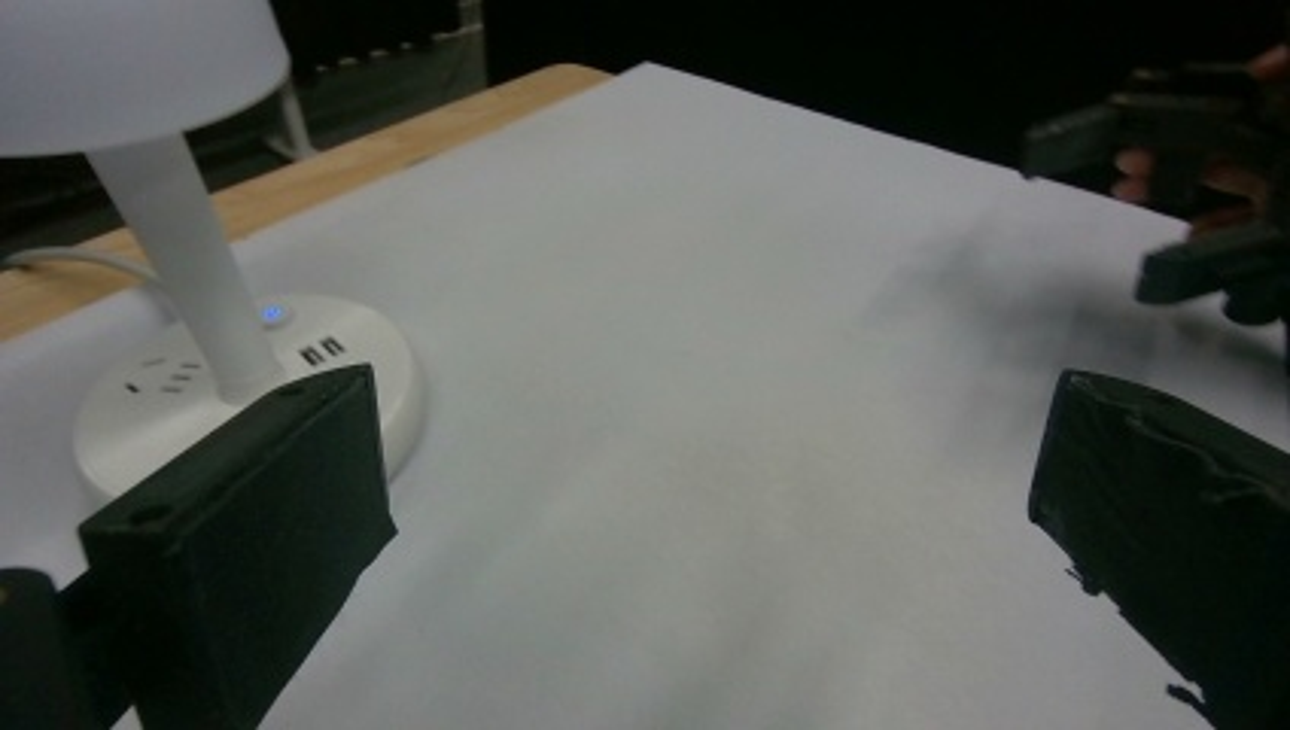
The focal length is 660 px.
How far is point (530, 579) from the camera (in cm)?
22.9
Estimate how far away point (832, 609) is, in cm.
22.8
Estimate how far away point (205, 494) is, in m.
0.061
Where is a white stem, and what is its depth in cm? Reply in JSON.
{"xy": [150, 174], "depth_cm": 18.2}
